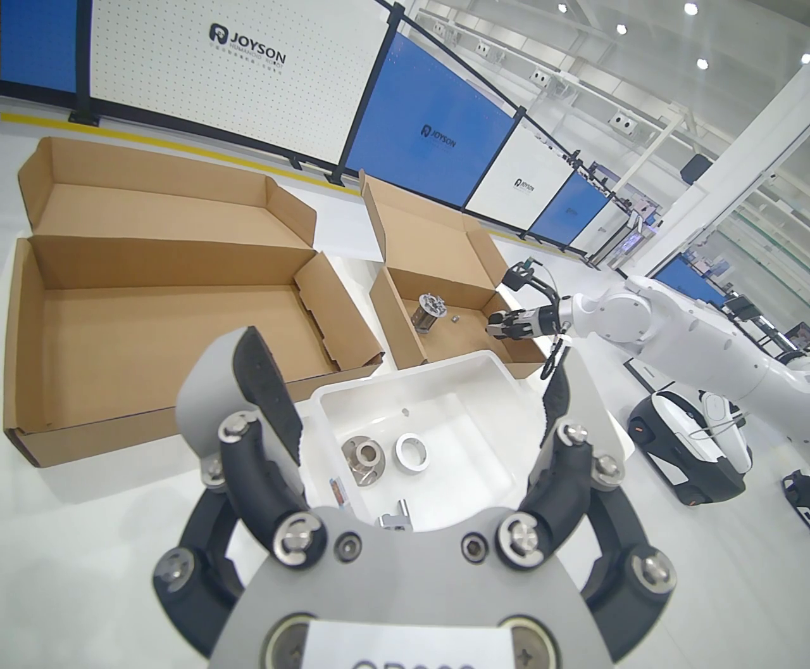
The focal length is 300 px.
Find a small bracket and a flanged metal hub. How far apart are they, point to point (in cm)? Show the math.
Small bracket: pixel (395, 516), depth ~ 31.9 cm
Flanged metal hub: pixel (362, 460), depth ~ 34.1 cm
Gap in the image plane ~ 6.4 cm
Depth gap = 34.1 - 31.9 = 2.2 cm
Distance = sqrt(gap in the image plane**2 + depth gap**2) = sqrt(6.4**2 + 2.2**2) = 6.8 cm
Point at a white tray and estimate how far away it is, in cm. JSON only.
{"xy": [493, 381], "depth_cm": 45.5}
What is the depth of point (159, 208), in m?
0.42
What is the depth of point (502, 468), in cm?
45.7
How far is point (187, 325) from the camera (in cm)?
36.7
